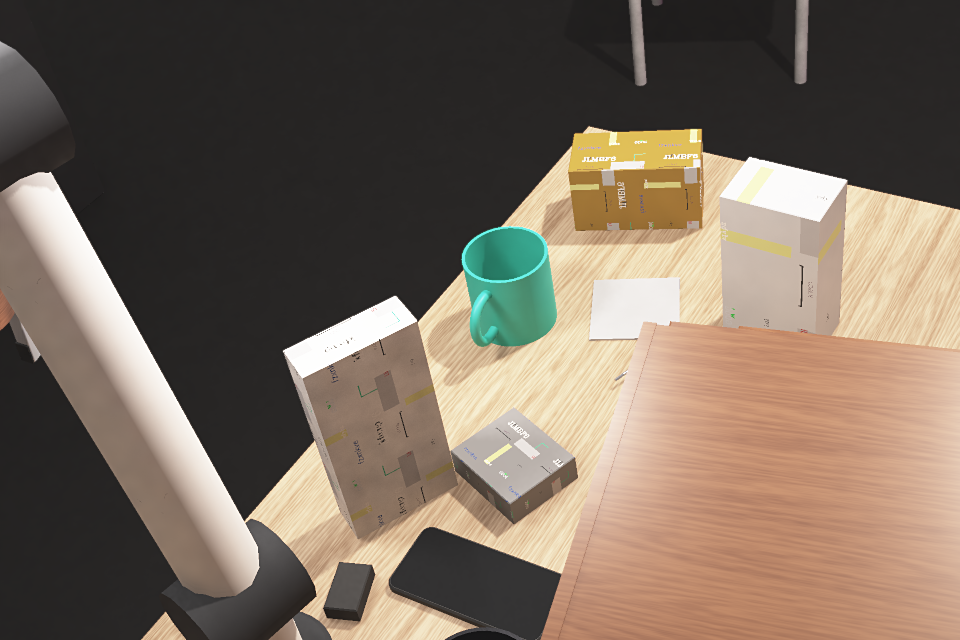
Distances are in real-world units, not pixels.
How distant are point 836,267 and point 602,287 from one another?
0.808 feet

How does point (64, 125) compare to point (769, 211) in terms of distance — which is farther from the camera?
point (769, 211)

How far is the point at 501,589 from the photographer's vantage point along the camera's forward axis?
3.416ft

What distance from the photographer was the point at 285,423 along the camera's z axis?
2463 millimetres

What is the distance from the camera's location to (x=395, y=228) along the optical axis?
2858 millimetres

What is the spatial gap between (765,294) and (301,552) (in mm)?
473

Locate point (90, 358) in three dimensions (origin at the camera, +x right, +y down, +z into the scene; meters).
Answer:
(-0.237, 0.023, 0.778)

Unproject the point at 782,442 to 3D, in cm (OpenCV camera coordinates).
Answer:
(11.6, 4.7, 49.2)

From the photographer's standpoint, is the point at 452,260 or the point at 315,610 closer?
the point at 315,610

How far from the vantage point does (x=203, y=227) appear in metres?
2.968

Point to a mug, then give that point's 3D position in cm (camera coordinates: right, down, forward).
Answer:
(511,300), at (3.0, -1.9, 121.7)

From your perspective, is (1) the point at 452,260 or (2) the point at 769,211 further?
(1) the point at 452,260

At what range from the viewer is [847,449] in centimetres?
48.5

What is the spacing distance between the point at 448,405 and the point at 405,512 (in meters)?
0.131

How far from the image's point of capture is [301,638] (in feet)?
3.264

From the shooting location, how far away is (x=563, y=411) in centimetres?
118.6

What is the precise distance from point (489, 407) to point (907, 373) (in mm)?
716

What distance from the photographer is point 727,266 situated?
116.1cm
